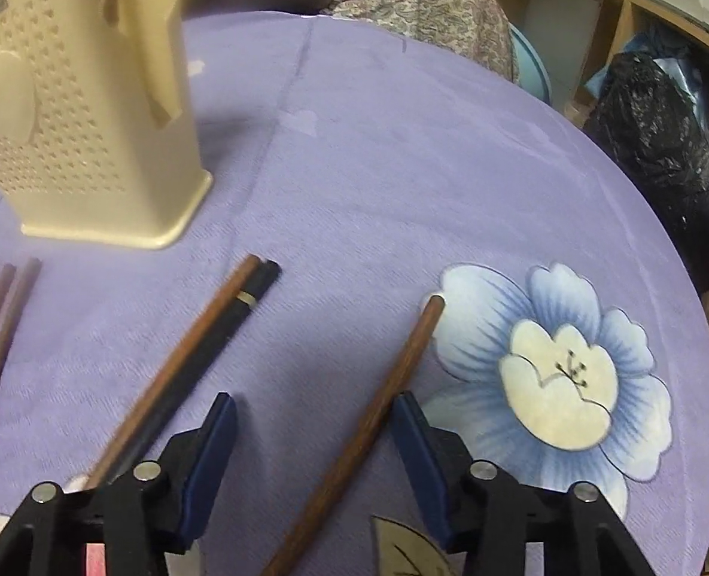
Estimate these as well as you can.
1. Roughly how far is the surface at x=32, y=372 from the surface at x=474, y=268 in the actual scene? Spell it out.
eight inches
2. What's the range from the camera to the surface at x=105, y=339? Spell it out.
five inches
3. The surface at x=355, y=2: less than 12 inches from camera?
no
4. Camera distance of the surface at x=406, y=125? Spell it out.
nine inches
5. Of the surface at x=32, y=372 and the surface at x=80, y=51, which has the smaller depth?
the surface at x=80, y=51
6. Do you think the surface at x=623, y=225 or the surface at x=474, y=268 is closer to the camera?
the surface at x=474, y=268
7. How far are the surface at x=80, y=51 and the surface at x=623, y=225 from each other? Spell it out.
twelve inches
